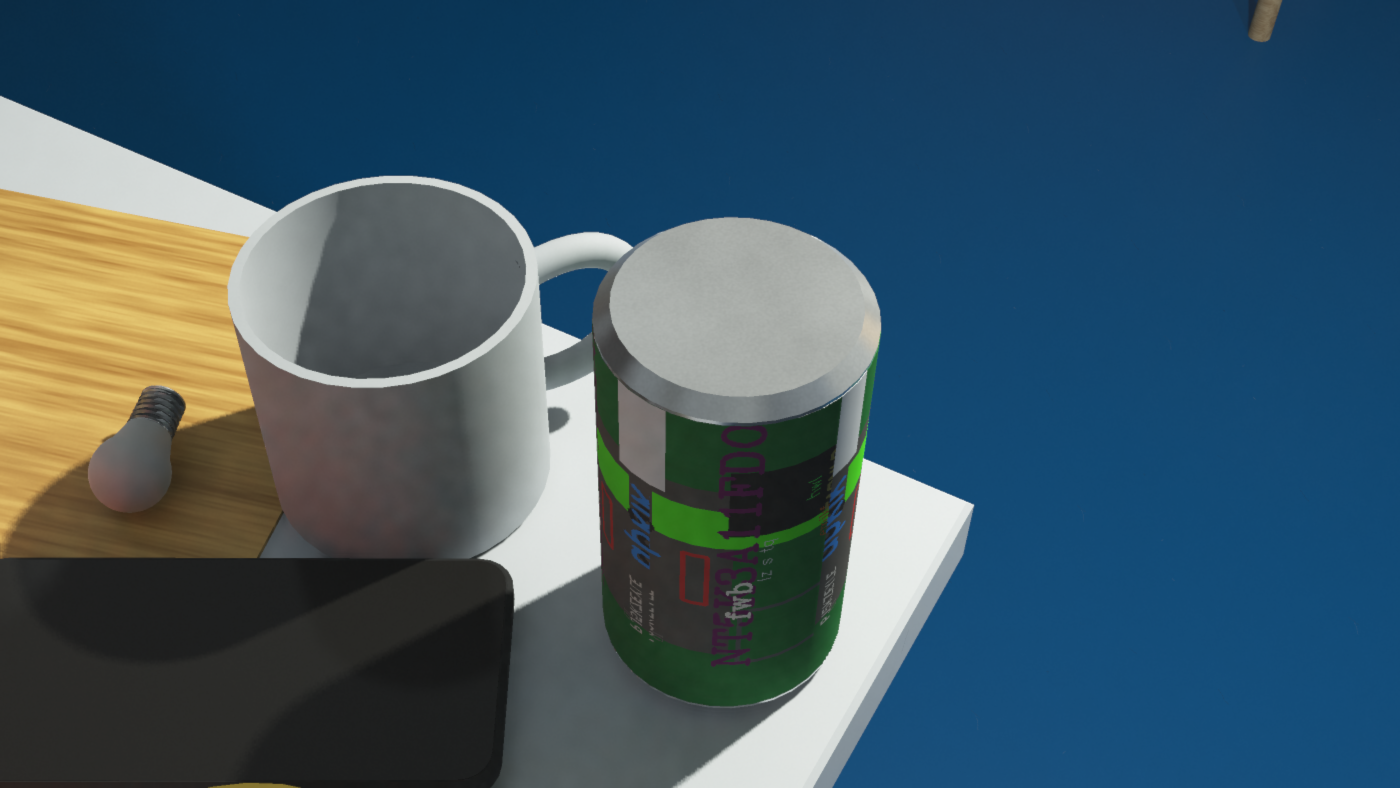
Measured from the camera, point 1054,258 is 184.8 centimeters away.
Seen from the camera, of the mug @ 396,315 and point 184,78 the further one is point 184,78.
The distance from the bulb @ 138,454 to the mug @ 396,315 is 8.6 centimeters.
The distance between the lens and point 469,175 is 192.2 centimeters.
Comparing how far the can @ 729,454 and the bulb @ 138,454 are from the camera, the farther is the bulb.
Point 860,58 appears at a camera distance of 208.6 centimeters.
